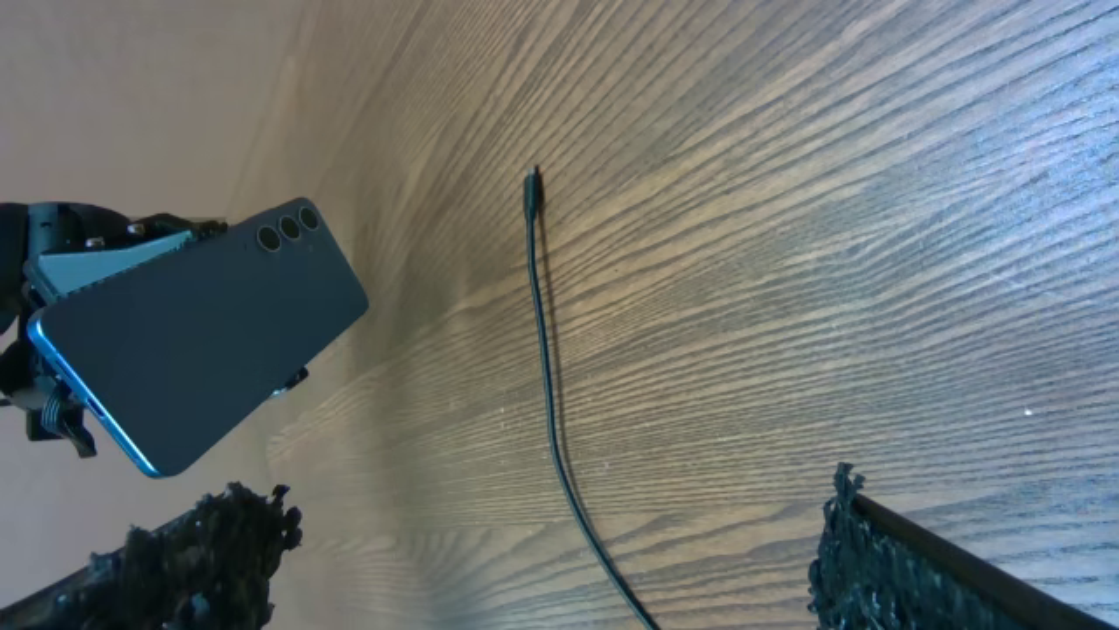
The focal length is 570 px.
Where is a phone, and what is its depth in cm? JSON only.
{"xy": [172, 342], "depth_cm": 22.7}
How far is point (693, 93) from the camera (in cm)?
25.2
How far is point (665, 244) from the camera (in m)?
0.273
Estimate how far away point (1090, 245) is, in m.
0.162
